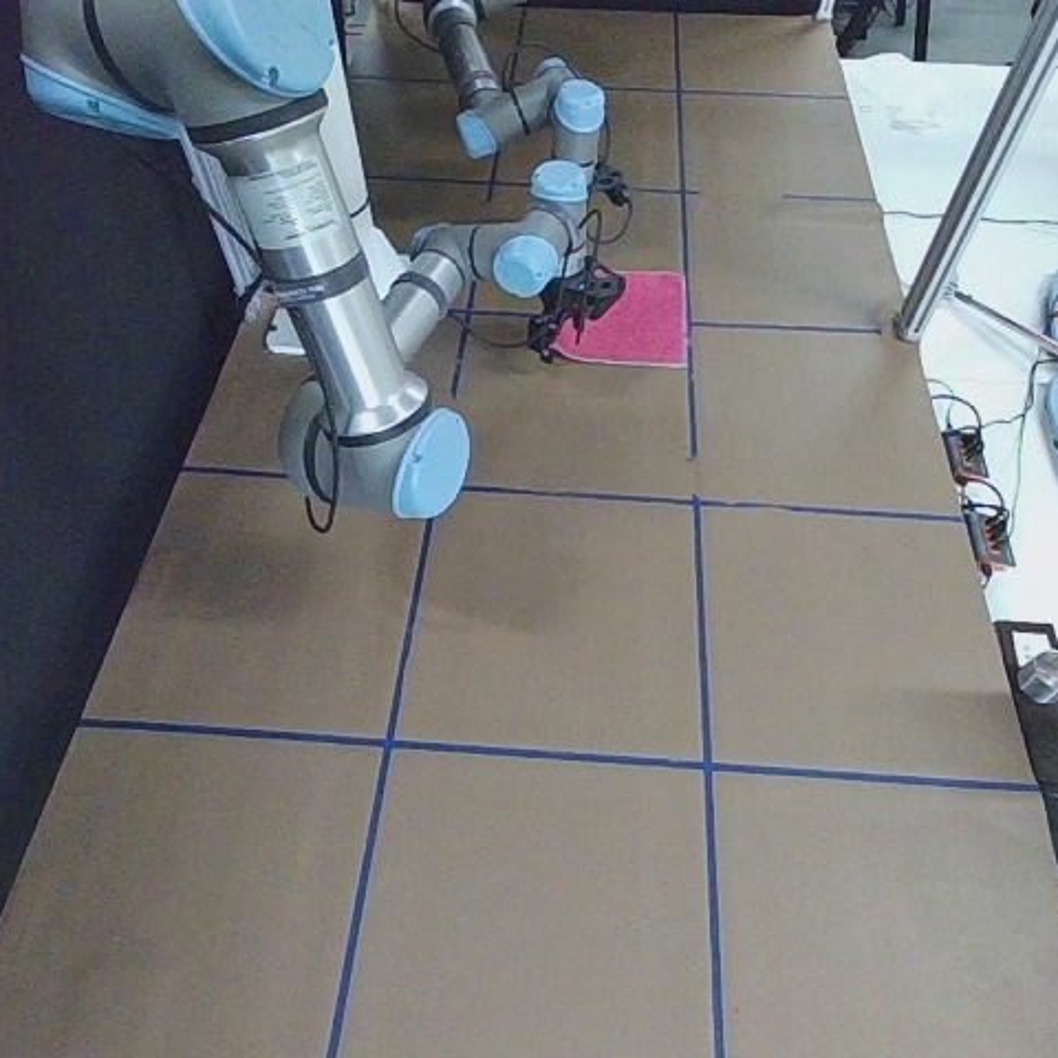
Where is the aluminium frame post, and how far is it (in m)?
(1010, 144), 1.123 m
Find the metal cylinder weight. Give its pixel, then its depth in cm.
(1045, 677), 107.7 cm
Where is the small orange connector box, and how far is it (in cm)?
(964, 446), 138.0 cm
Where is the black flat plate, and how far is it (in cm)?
(1056, 735), 106.6 cm
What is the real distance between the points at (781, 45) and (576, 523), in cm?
158.2
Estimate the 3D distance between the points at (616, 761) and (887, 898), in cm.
33.7
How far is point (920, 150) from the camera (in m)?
1.960
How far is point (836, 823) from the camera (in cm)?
96.6
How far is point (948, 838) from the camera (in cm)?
95.6
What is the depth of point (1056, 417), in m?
1.440
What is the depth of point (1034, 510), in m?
1.351
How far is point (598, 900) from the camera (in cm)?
91.4
